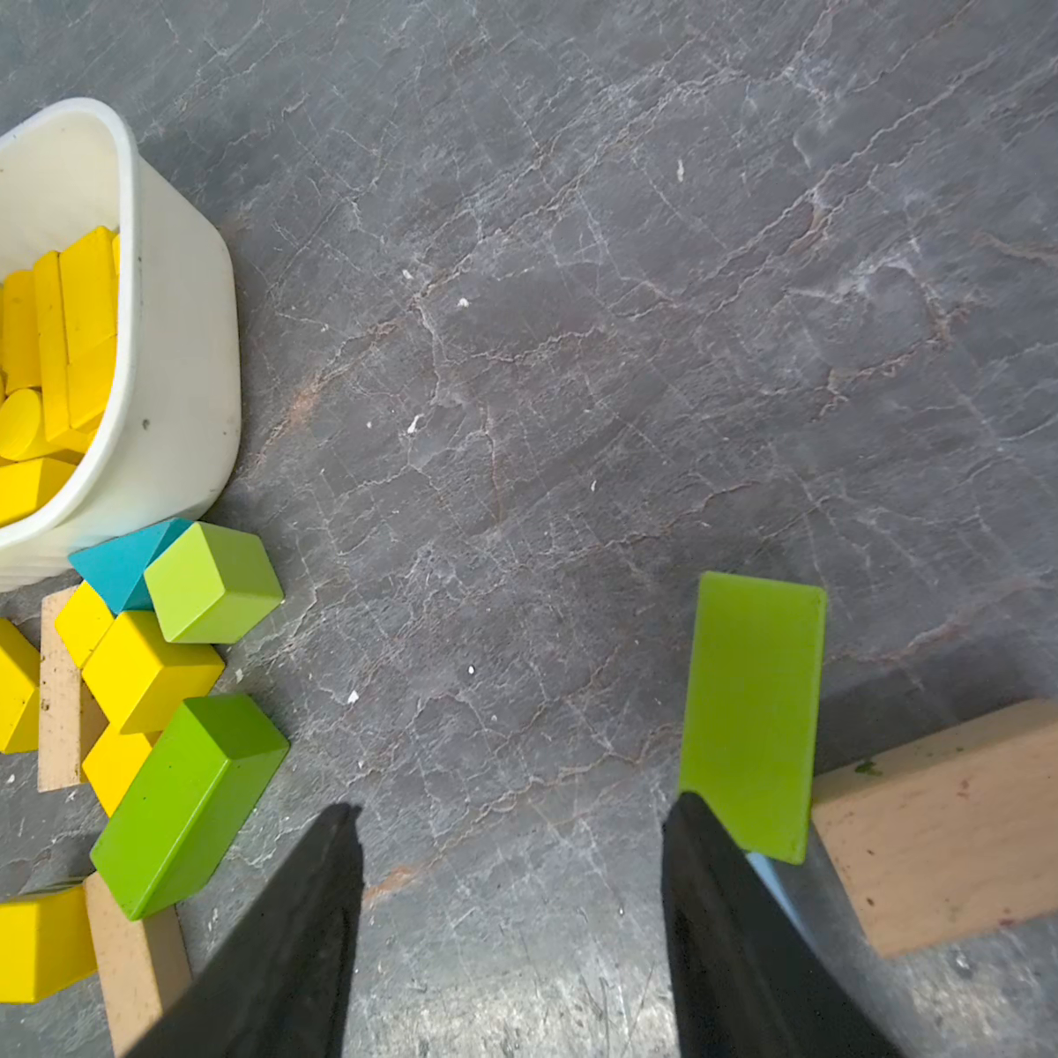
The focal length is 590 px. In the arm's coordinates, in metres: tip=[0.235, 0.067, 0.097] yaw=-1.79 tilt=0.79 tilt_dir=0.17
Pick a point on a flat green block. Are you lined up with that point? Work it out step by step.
Flat green block: at (753, 716)
Spot straight below the gripper: (616, 770)
Offset right in the image: about 0.039 m
Offset up in the image: about 0.017 m
Image right, in the arm's axes = (cos(yaw), sin(yaw)) = (cos(-1.79), sin(-1.79)) = (-0.217, -0.976)
Image up, in the arm's axes = (-sin(yaw), cos(yaw)) = (0.976, -0.217)
Move = offset right * image right + offset up * image up = 0.039 * (-0.217, -0.976) + 0.017 * (0.976, -0.217) = (0.008, -0.042) m
Target = tip + move = (0.235, 0.067) + (0.008, -0.042) = (0.243, 0.025) m
Distance to move = sqrt(0.008^2 + (-0.042)^2) = 0.043 m
Lined up (within 0.02 m)? 0.043 >= 0.02, so no
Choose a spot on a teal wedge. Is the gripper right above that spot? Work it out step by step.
Teal wedge: at (122, 568)
Spot straight below the gripper: (616, 770)
Offset right in the image: about -0.178 m
Offset up in the image: about 0.061 m
Image right, in the arm's axes = (cos(yaw), sin(yaw)) = (cos(-1.79), sin(-1.79)) = (-0.217, -0.976)
Image up, in the arm's axes = (-sin(yaw), cos(yaw)) = (0.976, -0.217)
Move = offset right * image right + offset up * image up = -0.178 * (-0.217, -0.976) + 0.061 * (0.976, -0.217) = (0.098, 0.160) m
Target = tip + move = (0.235, 0.067) + (0.098, 0.160) = (0.333, 0.227) m
Distance to move = sqrt(0.098^2 + 0.160^2) = 0.188 m
Lined up (within 0.02 m)? 0.188 >= 0.02, so no
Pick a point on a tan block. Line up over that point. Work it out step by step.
Tan block: at (992, 824)
Spot straight below the gripper: (616, 770)
Offset right in the image: about 0.083 m
Offset up in the image: about -0.002 m
Image right, in the arm's axes = (cos(yaw), sin(yaw)) = (cos(-1.79), sin(-1.79)) = (-0.217, -0.976)
Image up, in the arm's axes = (-sin(yaw), cos(yaw)) = (0.976, -0.217)
Move = offset right * image right + offset up * image up = 0.083 * (-0.217, -0.976) + (-0.002) * (0.976, -0.217) = (-0.020, -0.081) m
Target = tip + move = (0.235, 0.067) + (-0.020, -0.081) = (0.215, -0.014) m
Distance to move = sqrt((-0.020)^2 + (-0.081)^2) = 0.083 m
Lined up already (within 0.02 m)? 0.083 >= 0.02, so no
